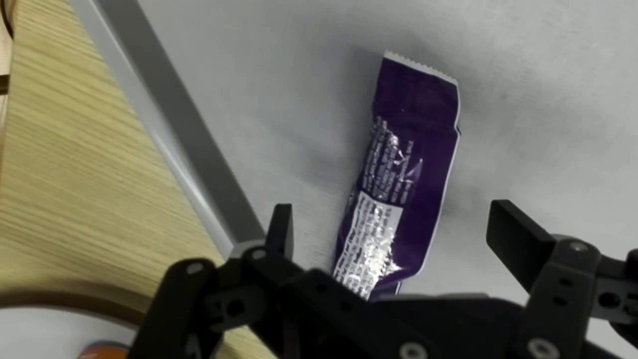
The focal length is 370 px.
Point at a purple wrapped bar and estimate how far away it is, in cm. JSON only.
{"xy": [424, 159], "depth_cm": 15.4}
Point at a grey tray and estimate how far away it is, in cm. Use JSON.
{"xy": [538, 114], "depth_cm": 16.5}
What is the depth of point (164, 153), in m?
0.172
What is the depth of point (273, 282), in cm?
10.0
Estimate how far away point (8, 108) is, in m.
0.185
